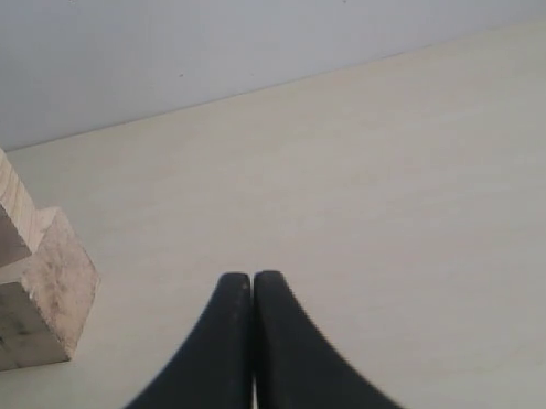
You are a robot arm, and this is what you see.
1. Check whether the distance from the camera to the plain wall at (x=223, y=8) is below 1000mm. Answer yes or no.
Yes.
2. Check whether the distance from the camera to the spot at (x=290, y=106) exceeds 270mm. Answer yes or no.
Yes.
3. What is the depth value of the spot at (x=205, y=180) in mm?
532mm.
4. Distance of the spot at (x=253, y=38) from the lens in mm?
625mm.
5. Between the spot at (x=290, y=106) and the spot at (x=253, y=38), how far is it in mm?
94mm.
6. What depth would a depth sensor at the camera report for the spot at (x=413, y=297) in mm?
365mm.
7. Has the spot at (x=399, y=110) got more than 1300mm of space between it and the camera? Answer yes or no.
No.
